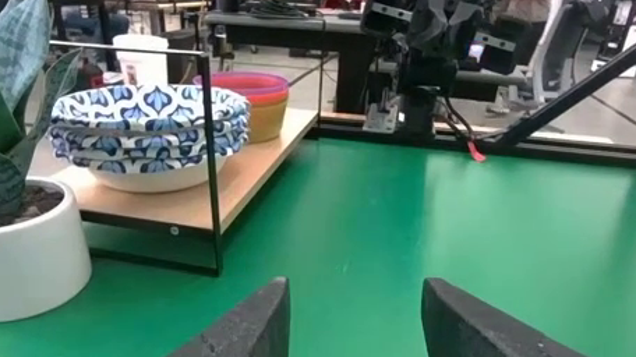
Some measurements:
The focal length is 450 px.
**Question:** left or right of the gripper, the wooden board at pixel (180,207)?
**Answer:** left

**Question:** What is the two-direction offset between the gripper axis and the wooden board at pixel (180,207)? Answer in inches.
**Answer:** left: 5.0, then down: 2.7

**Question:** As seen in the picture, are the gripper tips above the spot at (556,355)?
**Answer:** yes

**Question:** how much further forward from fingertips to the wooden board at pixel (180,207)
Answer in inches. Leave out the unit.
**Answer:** 10.6

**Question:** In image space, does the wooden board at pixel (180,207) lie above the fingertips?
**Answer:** yes

